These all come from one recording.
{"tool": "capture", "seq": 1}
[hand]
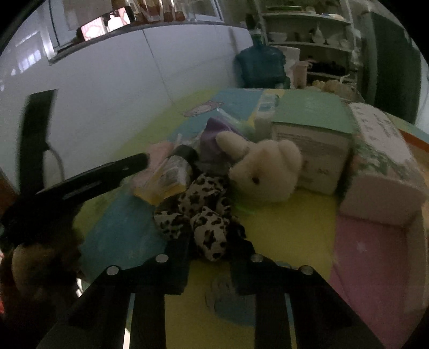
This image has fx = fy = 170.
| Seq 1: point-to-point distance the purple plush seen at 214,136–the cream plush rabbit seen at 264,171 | 52 millimeters |
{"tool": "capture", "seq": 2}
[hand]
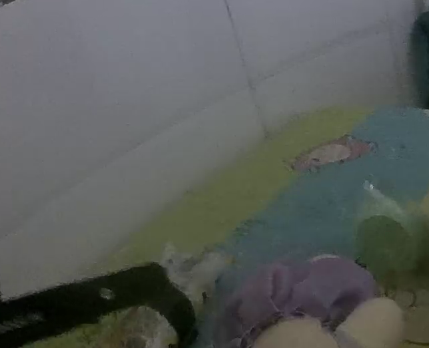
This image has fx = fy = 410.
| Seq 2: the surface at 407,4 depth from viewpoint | 828 millimeters |
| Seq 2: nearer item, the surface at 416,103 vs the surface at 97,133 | The surface at 97,133 |
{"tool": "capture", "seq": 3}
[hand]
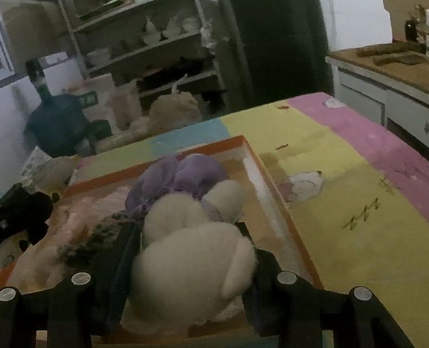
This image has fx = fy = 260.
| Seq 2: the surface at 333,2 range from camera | 633 millimeters |
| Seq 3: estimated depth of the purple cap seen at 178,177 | 128 millimeters |
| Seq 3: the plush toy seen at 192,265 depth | 86 millimeters |
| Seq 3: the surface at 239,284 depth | 80 millimeters |
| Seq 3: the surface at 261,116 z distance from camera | 439 millimeters |
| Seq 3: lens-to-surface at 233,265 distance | 83 millimeters |
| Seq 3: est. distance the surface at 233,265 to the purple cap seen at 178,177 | 59 millimeters |
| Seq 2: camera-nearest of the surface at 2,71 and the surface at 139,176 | The surface at 2,71 |
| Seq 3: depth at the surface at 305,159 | 297 millimeters |
